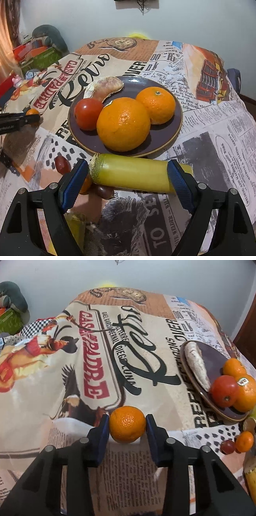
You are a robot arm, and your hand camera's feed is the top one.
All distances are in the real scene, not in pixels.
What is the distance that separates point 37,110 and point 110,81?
20.0cm

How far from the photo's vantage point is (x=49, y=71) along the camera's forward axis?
31.9 centimetres

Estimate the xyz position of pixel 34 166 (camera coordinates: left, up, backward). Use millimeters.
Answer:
(154, -63, -148)

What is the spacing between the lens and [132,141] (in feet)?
0.428

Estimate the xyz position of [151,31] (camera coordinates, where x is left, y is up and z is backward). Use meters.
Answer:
(-0.227, 0.947, -0.910)

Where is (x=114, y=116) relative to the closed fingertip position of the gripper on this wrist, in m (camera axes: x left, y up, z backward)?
(0.014, 0.052, -0.002)

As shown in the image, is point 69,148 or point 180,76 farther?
point 180,76

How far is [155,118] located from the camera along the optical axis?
16.8cm

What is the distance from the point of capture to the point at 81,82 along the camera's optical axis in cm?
29.9

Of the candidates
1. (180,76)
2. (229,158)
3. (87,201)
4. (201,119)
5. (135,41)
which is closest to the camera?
(87,201)

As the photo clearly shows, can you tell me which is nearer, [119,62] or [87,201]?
[87,201]

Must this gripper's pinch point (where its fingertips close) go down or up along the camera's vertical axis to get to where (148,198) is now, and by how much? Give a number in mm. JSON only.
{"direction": "down", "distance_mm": 44}

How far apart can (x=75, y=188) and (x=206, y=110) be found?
0.246 meters

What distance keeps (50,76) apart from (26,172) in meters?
0.319

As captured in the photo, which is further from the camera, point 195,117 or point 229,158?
point 195,117

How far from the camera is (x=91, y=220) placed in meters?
0.106

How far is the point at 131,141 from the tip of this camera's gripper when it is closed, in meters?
0.025

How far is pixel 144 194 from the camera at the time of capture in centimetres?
12.9

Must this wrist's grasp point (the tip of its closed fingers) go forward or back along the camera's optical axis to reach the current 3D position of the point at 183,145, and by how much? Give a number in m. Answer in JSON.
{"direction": "forward", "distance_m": 0.037}

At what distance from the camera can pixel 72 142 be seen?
0.594 feet

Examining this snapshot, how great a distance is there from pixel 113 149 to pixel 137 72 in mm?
252

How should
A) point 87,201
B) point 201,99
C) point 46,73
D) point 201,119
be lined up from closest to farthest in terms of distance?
point 87,201, point 201,119, point 201,99, point 46,73

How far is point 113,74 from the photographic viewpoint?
0.320 m

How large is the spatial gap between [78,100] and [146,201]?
20.1 cm

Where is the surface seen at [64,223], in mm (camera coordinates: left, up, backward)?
(31, -47, -40)

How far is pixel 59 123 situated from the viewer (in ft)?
0.668

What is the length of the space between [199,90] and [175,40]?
107.1 cm
